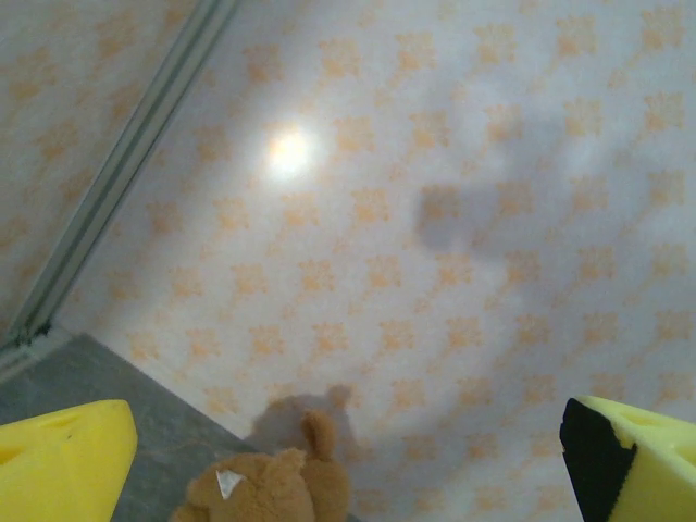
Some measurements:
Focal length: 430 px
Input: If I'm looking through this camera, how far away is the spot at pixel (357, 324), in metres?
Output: 0.609m
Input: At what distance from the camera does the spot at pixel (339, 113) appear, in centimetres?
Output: 54.1cm
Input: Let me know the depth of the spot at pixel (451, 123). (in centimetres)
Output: 53.4cm
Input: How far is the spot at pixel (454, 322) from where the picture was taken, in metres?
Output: 0.598m
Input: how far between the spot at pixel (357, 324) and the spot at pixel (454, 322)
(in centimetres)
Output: 13.6cm
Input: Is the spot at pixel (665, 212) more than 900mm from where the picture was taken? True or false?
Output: False
